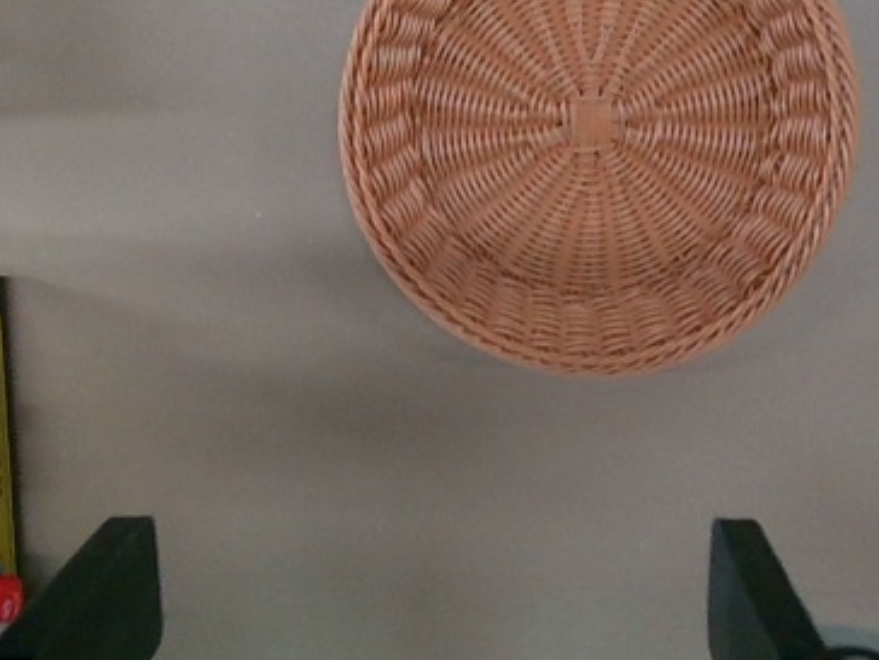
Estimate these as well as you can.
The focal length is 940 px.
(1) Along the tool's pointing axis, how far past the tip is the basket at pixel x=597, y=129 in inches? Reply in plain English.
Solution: Around 16.5 inches forward.
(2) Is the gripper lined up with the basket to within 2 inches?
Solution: No
